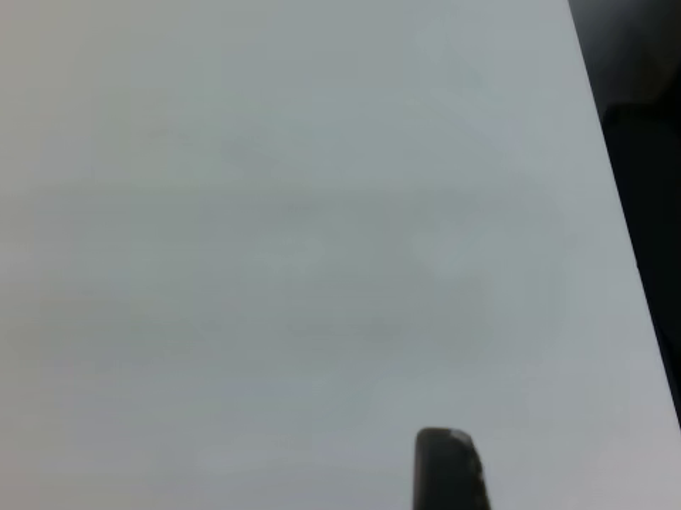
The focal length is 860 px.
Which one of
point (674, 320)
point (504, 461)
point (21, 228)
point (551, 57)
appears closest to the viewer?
point (504, 461)

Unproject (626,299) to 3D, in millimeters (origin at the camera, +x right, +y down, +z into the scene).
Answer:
(172, 27, 532)

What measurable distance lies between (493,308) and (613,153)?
34.2 centimetres

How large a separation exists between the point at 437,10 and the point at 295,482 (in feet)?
1.20

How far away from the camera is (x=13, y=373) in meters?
0.48

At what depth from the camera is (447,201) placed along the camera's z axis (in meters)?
0.56

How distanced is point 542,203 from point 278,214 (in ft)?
0.56

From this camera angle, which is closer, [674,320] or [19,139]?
[19,139]

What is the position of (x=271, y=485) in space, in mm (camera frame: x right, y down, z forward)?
(-37, 123, 461)

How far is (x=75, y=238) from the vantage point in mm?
529

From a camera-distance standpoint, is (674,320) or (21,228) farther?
(674,320)

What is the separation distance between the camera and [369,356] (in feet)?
1.65

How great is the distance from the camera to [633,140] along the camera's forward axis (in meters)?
0.81

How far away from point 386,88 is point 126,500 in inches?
12.68

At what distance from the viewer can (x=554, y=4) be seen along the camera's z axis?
651 mm

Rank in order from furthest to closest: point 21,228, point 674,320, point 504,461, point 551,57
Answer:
point 674,320, point 551,57, point 21,228, point 504,461

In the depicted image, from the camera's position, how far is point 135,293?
51.3 cm

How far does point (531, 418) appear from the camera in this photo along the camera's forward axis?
490mm

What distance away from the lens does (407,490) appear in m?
0.47

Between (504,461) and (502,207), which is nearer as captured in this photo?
(504,461)

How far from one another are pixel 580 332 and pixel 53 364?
0.31 m

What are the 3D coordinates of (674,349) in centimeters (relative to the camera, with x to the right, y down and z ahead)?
(26.5, 7.5, 70.2)

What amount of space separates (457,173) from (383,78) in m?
0.09
